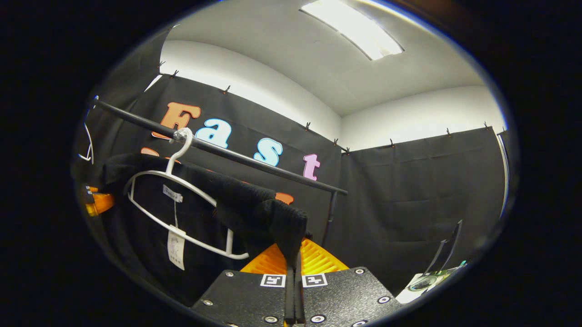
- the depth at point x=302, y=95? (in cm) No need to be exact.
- About 212 cm.
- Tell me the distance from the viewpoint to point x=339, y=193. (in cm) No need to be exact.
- About 43 cm.
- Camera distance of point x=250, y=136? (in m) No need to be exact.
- About 1.03 m.
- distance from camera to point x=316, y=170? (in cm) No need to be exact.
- About 130 cm.
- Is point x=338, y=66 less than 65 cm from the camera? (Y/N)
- N.
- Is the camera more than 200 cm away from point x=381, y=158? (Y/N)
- N.
